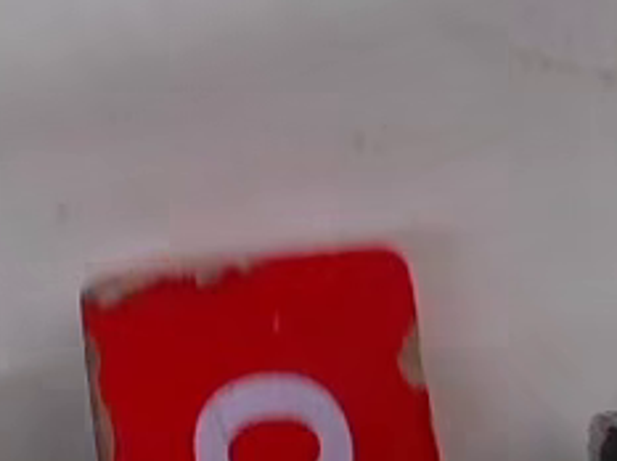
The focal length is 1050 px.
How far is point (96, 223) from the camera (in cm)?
10.7
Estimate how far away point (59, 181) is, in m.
0.108
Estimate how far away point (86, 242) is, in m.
0.107
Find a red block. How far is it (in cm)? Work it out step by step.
Location: (260, 401)
Edges: (98, 446), (427, 406)
Size in the image = sqrt((427 - 98)**2 + (446 - 406)**2) = 331 px
True size ~ 2.9 cm
Depth = focal length * true size / size in the image = 1050 * 2.9 / 331 = 9.2 cm
